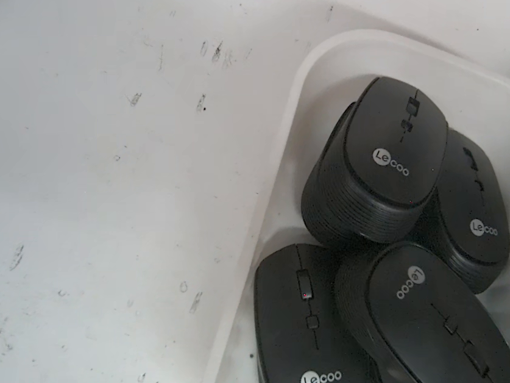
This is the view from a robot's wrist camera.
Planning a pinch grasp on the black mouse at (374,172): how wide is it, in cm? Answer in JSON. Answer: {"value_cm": 5.9}
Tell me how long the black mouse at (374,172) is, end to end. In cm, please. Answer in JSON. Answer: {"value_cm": 9.9}
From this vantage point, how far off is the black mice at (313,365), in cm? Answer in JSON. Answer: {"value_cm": 20.6}
